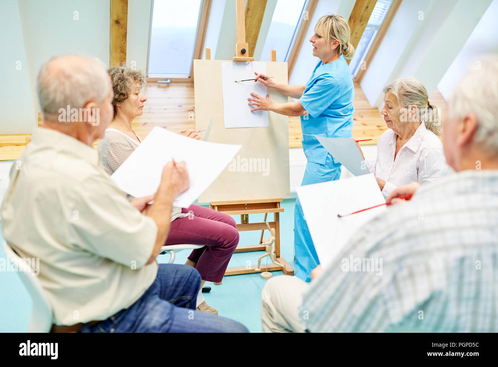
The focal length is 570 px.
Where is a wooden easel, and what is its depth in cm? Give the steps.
Pixel: (255, 227)
Edge pixels: (242, 200), (271, 270)
Size in pixels = √((271 − 242)² + (270 − 200)²) = 76 px
True size ≈ 45.8 cm
Distance = focal length × true size / size in pixels = 570 × 45.8 / 76 = 343.5 cm
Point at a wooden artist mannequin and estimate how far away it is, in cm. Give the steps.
Pixel: (268, 253)
Edge pixels: (265, 278), (268, 222)
Size in pixels = √((268 − 265)² + (278 − 222)²) = 56 px
True size ≈ 32.7 cm
Distance = focal length × true size / size in pixels = 570 × 32.7 / 56 = 332.8 cm
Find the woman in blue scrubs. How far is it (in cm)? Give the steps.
Pixel: (317, 118)
Edge pixels: (301, 277), (329, 16)
Size in pixels = √((329 − 301)² + (277 − 16)²) = 262 px
True size ≈ 150.2 cm
Distance = focal length × true size / size in pixels = 570 × 150.2 / 262 = 326.8 cm
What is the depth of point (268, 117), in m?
3.363
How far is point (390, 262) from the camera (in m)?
1.730
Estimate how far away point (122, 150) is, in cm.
258.3
